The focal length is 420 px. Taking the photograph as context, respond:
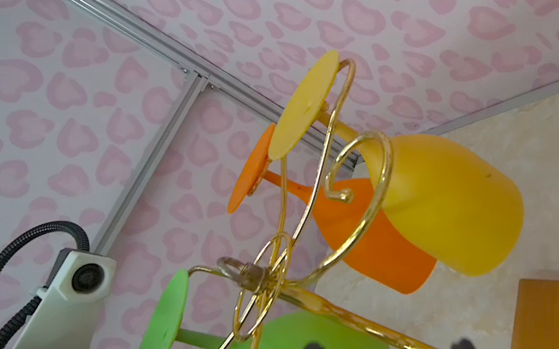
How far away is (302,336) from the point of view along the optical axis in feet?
1.07

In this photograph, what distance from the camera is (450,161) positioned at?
263 mm

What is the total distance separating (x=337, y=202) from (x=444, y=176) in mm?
106

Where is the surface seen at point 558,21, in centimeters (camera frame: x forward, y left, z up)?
(44.0, -34.7, 17.9)

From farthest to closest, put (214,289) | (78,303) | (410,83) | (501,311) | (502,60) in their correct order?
(214,289) > (410,83) > (502,60) > (501,311) > (78,303)

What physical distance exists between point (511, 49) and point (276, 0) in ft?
1.23

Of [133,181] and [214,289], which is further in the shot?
[214,289]

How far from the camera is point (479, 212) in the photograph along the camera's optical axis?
258 millimetres

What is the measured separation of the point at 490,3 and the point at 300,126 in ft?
1.27

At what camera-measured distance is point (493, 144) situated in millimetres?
568

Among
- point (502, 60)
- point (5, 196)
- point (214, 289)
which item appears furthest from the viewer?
point (214, 289)

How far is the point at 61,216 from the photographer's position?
0.84 metres

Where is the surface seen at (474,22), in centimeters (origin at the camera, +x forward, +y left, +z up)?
(50.7, -26.5, 19.4)

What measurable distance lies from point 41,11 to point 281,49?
43.9 centimetres

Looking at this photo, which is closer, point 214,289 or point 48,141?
point 48,141

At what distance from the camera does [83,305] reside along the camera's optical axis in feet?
1.26

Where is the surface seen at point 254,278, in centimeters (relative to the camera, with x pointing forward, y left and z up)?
(24.3, 1.0, -5.2)

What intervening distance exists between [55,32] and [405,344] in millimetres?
833

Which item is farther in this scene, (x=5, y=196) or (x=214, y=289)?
(x=214, y=289)

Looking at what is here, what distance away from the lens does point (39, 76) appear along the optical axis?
850 mm

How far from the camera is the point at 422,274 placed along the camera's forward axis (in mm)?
340

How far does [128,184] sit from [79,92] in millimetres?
184

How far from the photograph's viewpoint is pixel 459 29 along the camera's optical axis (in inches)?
20.91
